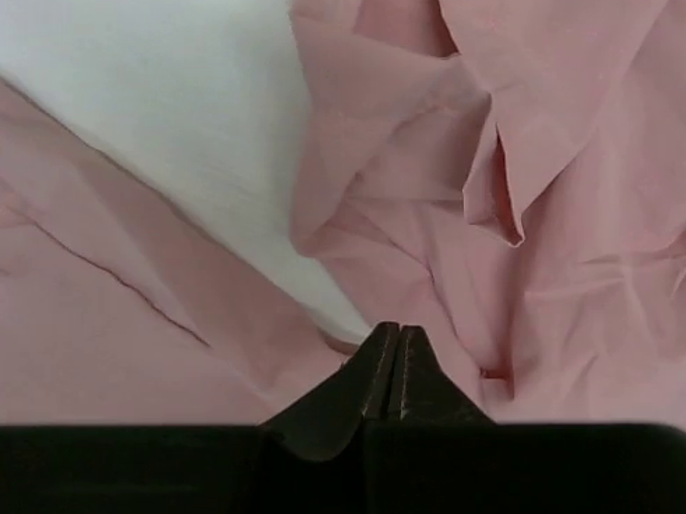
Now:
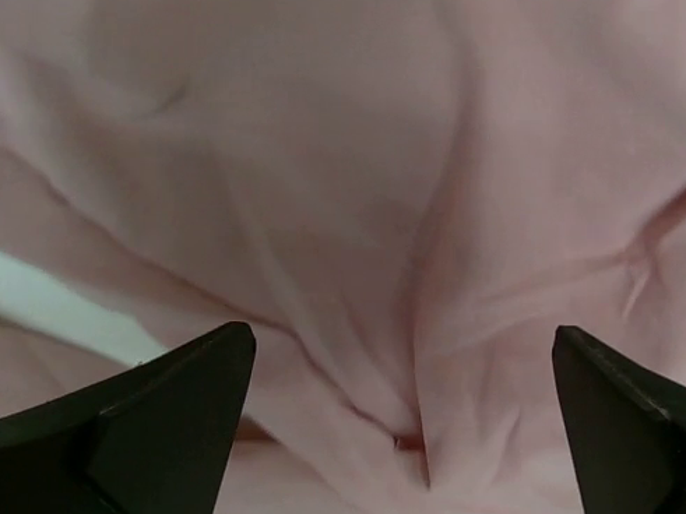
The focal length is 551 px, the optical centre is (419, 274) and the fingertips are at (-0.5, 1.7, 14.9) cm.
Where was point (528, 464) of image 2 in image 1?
[593, 393]
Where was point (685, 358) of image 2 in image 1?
out of view
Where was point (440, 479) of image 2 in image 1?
[522, 394]
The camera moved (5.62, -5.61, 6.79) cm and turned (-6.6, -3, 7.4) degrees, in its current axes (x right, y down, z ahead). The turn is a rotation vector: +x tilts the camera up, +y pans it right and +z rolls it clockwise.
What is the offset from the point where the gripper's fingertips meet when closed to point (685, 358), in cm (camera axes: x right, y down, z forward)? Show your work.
In image 1: out of view, so can't triangulate
Depth ≈ 24.8 cm
Right of the camera = (x − centre x) × depth ÷ focal length = (685 − 419) × 24.8 ÷ 551 = 12.0 cm
Down from the camera = (y − centre y) × depth ÷ focal length = (358 − 274) × 24.8 ÷ 551 = 3.8 cm
From the fingertips = (right, down, depth) − fingertips = (12.0, 3.8, 24.8) − (-0.5, 1.7, 14.9) = (12.5, 2.1, 9.9) cm
Between the fingers? no
